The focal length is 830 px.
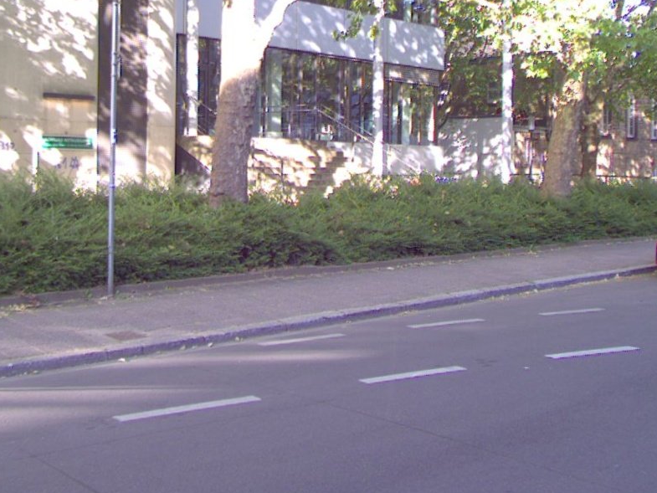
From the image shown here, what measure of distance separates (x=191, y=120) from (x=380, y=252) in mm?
9795

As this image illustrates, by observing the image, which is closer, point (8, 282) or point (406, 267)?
point (8, 282)

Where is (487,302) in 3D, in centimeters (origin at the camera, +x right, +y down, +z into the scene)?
(190, 64, 1053)

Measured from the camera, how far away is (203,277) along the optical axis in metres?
10.2

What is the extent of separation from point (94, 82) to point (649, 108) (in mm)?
39545

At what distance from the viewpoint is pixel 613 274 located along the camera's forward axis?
13668 mm

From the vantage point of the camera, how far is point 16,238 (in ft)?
29.0

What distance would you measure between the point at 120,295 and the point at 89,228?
1.05 m

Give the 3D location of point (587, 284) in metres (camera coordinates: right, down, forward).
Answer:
(3.60, 0.48, 12.40)

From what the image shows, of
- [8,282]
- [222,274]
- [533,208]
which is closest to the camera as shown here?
[8,282]

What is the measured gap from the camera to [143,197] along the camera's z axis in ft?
36.5

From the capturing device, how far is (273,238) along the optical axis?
36.5ft

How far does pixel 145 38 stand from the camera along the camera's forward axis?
18668 millimetres

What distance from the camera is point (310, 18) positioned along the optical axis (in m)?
29.2

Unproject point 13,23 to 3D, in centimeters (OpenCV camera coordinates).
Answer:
(-649, -442, 1623)

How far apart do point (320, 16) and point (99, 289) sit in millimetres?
22168

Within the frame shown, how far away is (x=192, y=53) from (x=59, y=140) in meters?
4.99

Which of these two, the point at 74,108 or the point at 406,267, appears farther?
the point at 74,108

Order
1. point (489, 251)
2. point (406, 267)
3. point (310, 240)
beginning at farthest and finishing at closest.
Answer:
point (489, 251) > point (406, 267) > point (310, 240)

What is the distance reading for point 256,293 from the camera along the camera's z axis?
9756mm

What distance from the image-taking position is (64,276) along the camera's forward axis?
886cm

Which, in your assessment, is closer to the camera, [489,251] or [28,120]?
[489,251]

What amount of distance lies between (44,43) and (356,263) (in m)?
8.93
